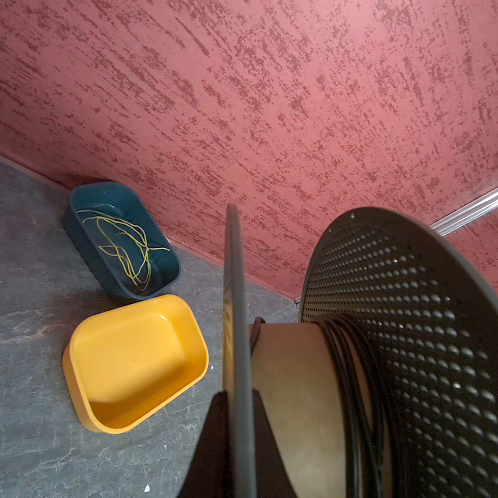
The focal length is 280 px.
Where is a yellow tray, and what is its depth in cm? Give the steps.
Location: (137, 350)
Opposite edges: (68, 387), (204, 343)
Size in pixels = sqrt((204 - 68)**2 + (387 - 343)**2) = 143 px
Actual size ~ 25.0 cm
Depth = focal length * actual size / size in pixels = 280 * 25.0 / 143 = 49.0 cm
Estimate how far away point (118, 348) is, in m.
0.50
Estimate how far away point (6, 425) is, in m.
0.36
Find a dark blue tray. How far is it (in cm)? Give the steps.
Location: (109, 198)
Opposite edges: (86, 262), (151, 217)
Size in pixels = sqrt((151 - 86)**2 + (262 - 217)**2) = 79 px
Actual size ~ 16.8 cm
Depth = focal length * actual size / size in pixels = 280 * 16.8 / 79 = 59.5 cm
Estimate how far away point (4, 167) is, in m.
0.52
